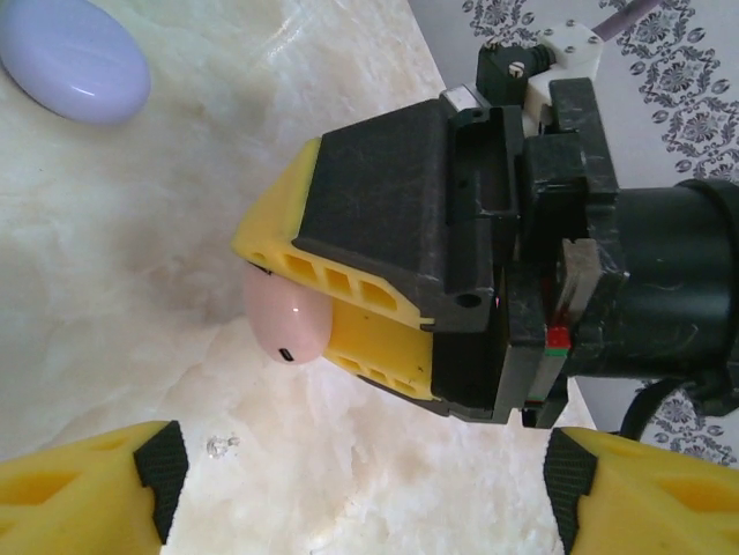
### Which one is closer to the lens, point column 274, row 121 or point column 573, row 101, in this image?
point column 573, row 101

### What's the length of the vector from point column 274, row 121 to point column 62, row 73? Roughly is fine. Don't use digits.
one hundred twenty-three millimetres

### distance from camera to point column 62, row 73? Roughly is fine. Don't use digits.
one hundred fifty-one millimetres

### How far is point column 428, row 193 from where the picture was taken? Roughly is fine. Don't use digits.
one hundred five millimetres

